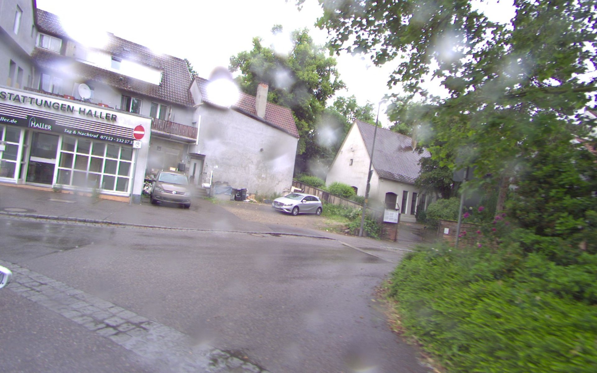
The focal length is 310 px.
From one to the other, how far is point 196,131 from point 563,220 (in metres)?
24.1

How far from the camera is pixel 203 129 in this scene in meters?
24.7

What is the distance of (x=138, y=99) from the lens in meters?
23.2

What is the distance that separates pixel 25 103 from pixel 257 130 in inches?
652

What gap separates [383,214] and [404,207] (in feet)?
47.8

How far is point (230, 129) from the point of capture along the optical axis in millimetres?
25798

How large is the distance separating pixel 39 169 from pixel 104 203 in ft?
26.3

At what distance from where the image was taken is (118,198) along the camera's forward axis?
13.3 metres

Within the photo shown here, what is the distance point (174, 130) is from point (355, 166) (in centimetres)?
1889

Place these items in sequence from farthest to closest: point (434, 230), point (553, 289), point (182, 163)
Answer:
1. point (182, 163)
2. point (434, 230)
3. point (553, 289)

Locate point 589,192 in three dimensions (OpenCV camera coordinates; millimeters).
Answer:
(3694, -25, 3920)

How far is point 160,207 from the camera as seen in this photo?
1456cm

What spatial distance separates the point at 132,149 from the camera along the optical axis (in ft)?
46.2

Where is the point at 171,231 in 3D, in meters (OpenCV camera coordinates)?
(-3.94, 1.08, 9.46)

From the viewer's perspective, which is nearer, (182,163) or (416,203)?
(182,163)

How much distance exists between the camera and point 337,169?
36690 millimetres

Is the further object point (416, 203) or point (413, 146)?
point (413, 146)

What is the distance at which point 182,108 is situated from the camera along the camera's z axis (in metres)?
24.8

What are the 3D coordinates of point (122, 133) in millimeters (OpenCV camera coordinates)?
(-7922, -2650, 13670)

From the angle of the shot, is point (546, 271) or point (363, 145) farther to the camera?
point (363, 145)

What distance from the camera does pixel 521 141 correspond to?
5272mm

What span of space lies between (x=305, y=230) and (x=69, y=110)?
11665 mm

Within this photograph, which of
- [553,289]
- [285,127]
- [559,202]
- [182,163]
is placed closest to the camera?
[553,289]
